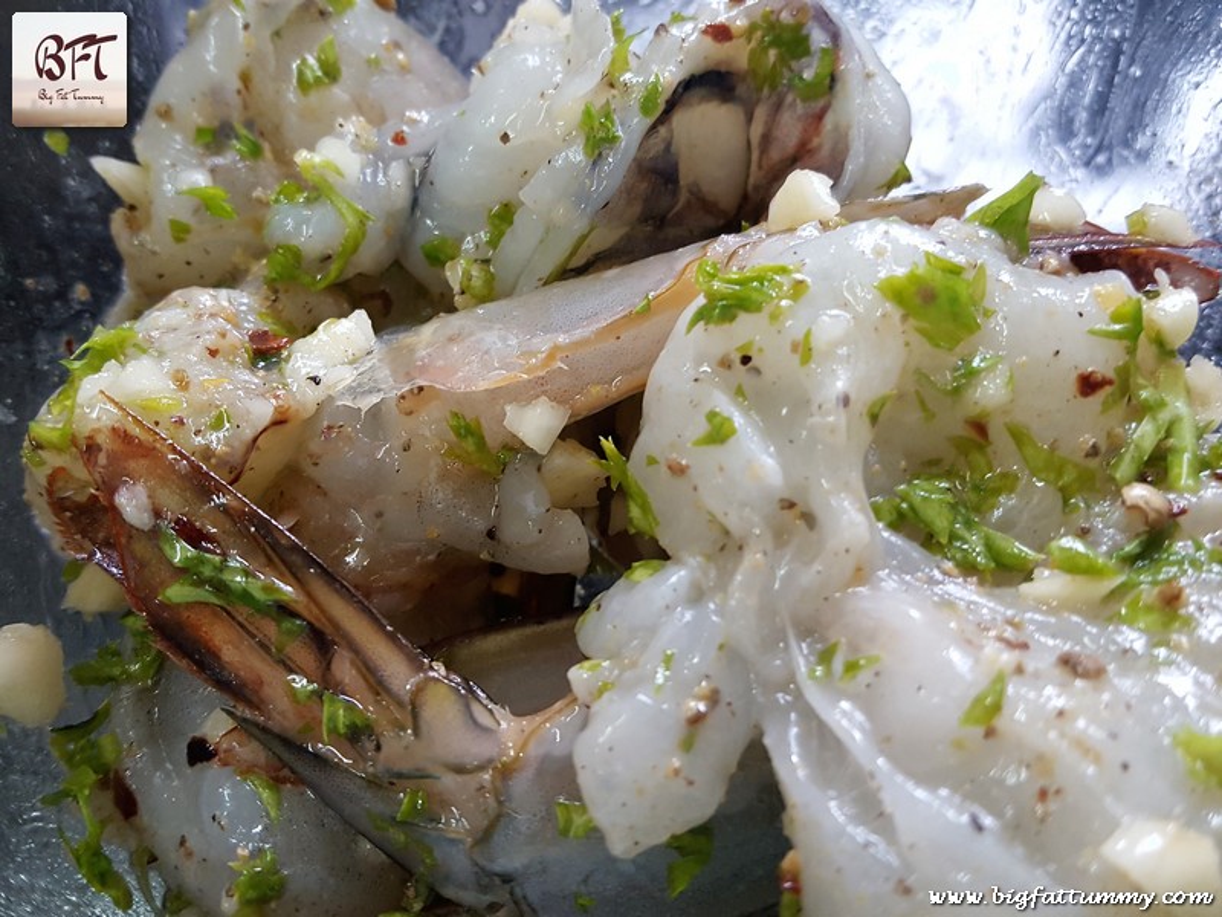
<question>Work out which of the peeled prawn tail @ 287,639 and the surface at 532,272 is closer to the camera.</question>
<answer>the peeled prawn tail @ 287,639</answer>
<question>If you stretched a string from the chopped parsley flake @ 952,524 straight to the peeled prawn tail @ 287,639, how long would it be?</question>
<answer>4.6 centimeters</answer>
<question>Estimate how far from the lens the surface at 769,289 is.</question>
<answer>11.9 centimeters</answer>
